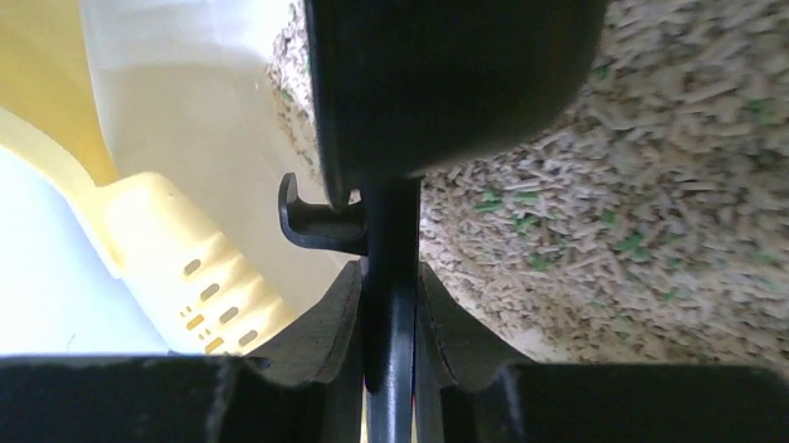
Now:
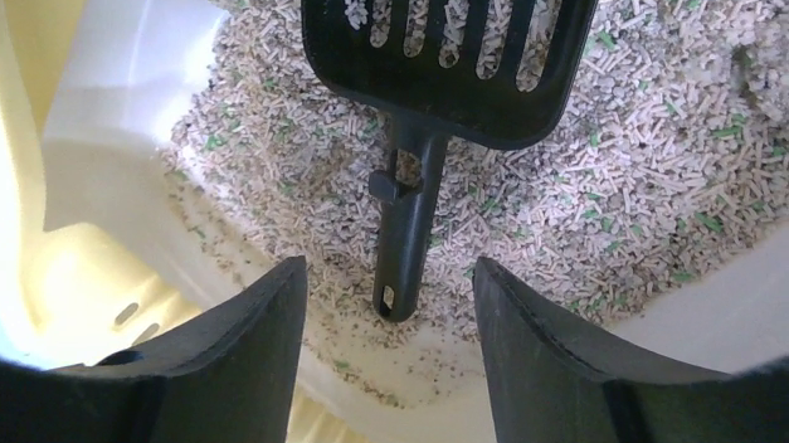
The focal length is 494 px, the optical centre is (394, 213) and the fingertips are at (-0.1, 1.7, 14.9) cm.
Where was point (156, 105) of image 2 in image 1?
[247, 18]
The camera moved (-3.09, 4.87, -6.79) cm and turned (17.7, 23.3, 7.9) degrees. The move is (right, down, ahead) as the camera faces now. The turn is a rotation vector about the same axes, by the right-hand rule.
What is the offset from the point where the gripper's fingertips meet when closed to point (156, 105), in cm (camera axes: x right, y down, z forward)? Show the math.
Match in image 1: (247, 18)
Lens distortion: small
With the camera's turn undone = (247, 18) rotated by (-17.7, -23.3, -7.9) degrees = (-18, 196)
Shift in x = -18 - 156 = -174 px
Pixels from centre = -18 - 394 = -412 px
Depth = (focal length * move right - pixels from centre * move ahead) / shift = (494 * (-3.09) - (-412) * (-6.79)) / (-174) = (-1526.46 - 2797.48) / (-174) = -4323.94 / (-174) = 24.9 cm
Right of the camera = (x - centre x) * depth / focal length = (156 - 394) * 24.9 / 494 = -12.0 cm
Down from the camera = (y - centre y) * depth / focal length = (105 - 213) * 24.9 / 494 = -5.4 cm
Offset = (right, down, depth) - fingertips = (-12.0, -5.4, 24.9) - (-0.1, 1.7, 14.9) = (-11.9, -7.1, 10.0) cm
Would closing now pinch that exact spot? no
